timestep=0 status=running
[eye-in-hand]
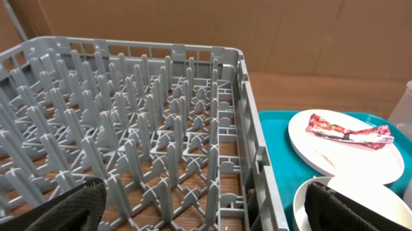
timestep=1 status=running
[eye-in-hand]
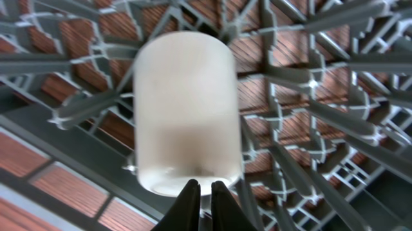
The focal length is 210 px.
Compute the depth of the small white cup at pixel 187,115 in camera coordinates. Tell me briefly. About 0.109 m from the camera.
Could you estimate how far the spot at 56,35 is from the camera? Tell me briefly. Estimated at 0.175 m.
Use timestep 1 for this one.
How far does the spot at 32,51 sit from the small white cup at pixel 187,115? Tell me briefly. My estimate is 0.179 m.
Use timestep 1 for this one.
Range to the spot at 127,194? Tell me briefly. 0.177 m.
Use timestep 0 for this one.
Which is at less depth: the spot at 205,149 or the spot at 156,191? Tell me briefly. That would be the spot at 156,191.
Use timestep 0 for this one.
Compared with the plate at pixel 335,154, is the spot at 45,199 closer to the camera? yes
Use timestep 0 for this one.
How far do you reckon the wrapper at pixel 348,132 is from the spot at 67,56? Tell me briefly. Straight line: 0.649 m.
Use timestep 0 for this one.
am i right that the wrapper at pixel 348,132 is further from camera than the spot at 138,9 no
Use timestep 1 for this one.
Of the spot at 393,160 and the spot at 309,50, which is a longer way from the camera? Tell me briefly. I'd go with the spot at 309,50.
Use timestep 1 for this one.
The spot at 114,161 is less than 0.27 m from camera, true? yes
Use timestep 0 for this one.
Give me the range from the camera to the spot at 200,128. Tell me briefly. Close to 0.408 m.
